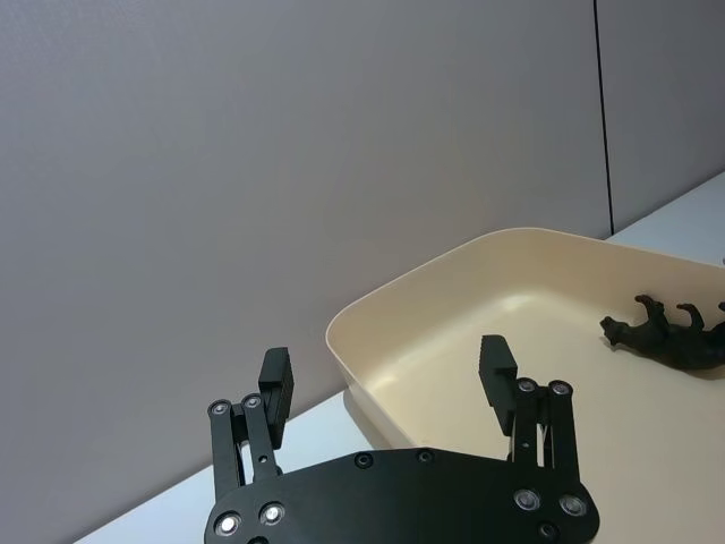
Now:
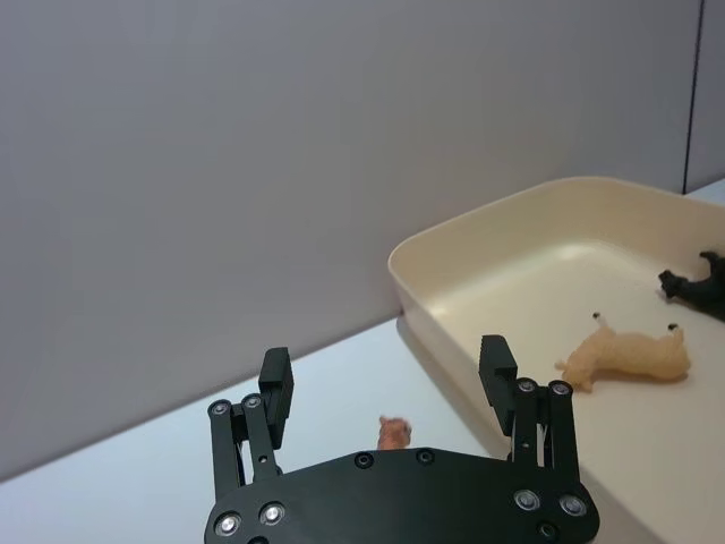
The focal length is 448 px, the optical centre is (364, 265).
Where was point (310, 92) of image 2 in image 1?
[228, 164]
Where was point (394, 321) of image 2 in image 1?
[338, 396]
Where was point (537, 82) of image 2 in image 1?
[460, 140]
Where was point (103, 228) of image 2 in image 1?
out of view
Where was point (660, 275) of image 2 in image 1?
[602, 323]
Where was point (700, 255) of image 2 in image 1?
[635, 299]
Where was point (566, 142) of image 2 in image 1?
[496, 195]
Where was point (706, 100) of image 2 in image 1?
[618, 148]
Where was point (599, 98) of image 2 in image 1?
[522, 151]
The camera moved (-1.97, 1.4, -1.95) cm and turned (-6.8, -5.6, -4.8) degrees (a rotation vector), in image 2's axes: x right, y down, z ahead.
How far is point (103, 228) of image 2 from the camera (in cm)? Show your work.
Match in image 1: out of view, so can't triangulate
Depth: about 32.8 cm
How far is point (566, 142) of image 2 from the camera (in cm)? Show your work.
Match in image 1: (496, 195)
Lens distortion: small
With the camera's turn undone = (496, 195) rotated by (6.8, 5.6, 4.8) degrees = (557, 150)
Disparity in x = 557 - 566 = -9 px, too small to triangulate
Depth: about 46.9 cm
